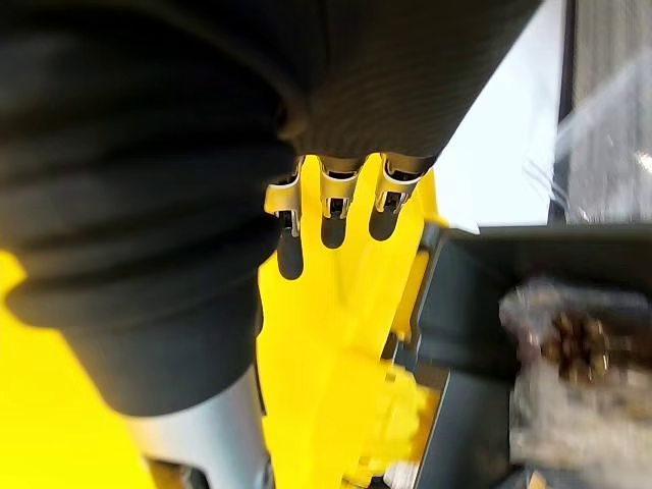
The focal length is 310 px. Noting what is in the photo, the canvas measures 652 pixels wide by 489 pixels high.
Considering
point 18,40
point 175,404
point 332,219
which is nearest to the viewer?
point 18,40

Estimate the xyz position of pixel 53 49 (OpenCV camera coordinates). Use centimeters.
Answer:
(-3.1, -2.4, 3.5)

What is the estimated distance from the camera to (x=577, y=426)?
0.834ft

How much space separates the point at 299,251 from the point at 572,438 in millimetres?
285

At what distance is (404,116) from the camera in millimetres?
68

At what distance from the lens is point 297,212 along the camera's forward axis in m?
0.15

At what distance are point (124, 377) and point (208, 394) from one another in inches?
0.62

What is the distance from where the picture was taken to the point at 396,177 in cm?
12.5

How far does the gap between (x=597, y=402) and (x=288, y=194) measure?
0.30 metres

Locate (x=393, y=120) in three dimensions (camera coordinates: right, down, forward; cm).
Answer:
(1.7, -3.1, 6.9)

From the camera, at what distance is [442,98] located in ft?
0.21

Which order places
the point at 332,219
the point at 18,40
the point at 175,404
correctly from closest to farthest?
the point at 18,40 < the point at 175,404 < the point at 332,219

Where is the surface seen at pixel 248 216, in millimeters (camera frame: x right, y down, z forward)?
(-14, -8, 61)

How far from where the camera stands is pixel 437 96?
6.3 centimetres

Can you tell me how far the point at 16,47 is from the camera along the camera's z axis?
0.03 m

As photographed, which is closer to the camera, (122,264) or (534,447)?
(122,264)

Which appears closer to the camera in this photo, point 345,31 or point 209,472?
point 345,31

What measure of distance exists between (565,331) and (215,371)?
1.019 feet

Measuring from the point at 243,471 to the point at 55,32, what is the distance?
0.290 feet

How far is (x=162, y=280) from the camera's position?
0.05 m

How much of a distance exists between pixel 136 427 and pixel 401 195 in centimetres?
12.4

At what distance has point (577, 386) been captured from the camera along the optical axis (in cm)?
25.6
